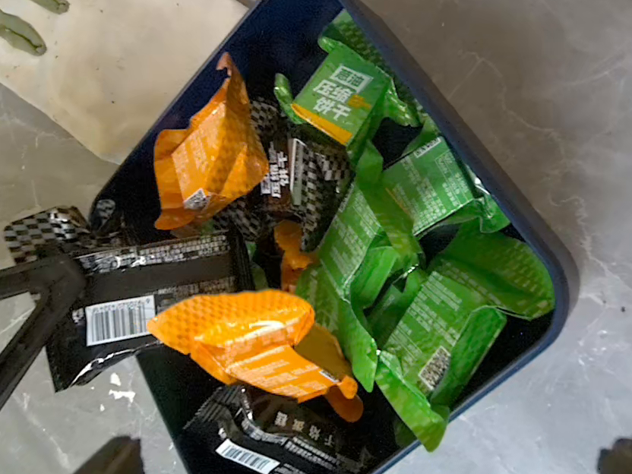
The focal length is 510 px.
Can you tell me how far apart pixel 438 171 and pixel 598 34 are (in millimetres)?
92

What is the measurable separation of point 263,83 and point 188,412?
6.28 inches

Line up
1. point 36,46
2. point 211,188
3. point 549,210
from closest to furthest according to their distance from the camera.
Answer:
point 549,210
point 211,188
point 36,46

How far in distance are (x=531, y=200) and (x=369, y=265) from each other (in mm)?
82

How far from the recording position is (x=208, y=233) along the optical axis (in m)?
0.254

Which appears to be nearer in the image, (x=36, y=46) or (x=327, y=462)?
(x=327, y=462)

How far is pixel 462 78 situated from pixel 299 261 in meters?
0.117

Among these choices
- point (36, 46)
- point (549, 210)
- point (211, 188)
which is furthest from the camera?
point (36, 46)

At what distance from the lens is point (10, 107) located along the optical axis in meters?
0.438

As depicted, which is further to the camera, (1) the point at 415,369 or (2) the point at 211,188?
(2) the point at 211,188

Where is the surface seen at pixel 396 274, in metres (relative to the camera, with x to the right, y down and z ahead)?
(0.038, 0.015, 0.236)

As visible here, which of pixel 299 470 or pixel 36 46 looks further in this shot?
pixel 36 46

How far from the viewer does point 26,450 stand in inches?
16.21

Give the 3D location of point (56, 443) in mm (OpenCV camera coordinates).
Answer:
(-179, 132, 395)

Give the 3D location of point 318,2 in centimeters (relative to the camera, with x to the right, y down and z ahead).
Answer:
(0.2, -11.1, 24.8)

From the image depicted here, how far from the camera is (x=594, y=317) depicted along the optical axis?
21.8 cm

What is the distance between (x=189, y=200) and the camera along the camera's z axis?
252 millimetres

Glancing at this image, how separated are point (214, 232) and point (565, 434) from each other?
0.588 ft

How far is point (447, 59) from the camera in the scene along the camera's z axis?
0.249 m

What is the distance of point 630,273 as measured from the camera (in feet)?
0.690

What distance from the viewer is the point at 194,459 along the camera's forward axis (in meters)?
0.255

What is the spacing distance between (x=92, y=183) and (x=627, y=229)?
0.343 m

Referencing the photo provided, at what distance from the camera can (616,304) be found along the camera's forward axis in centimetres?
21.4
